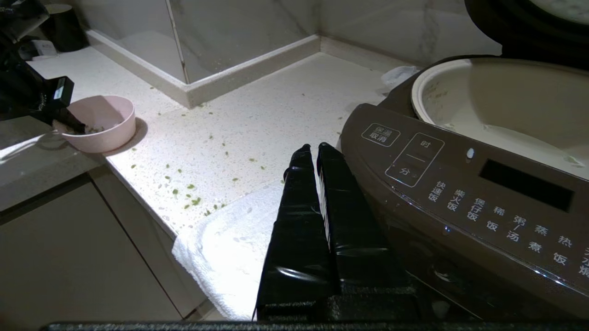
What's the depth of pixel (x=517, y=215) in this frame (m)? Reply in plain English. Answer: 0.152 m.
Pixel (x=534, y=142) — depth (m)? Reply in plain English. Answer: About 0.382 m.
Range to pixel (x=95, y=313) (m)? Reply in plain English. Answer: It's 0.680 m away.
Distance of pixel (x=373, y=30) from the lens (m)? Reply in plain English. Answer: I'd say 0.690 m.
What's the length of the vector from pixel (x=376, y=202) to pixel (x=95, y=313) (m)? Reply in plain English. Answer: Looks like 0.786 m.
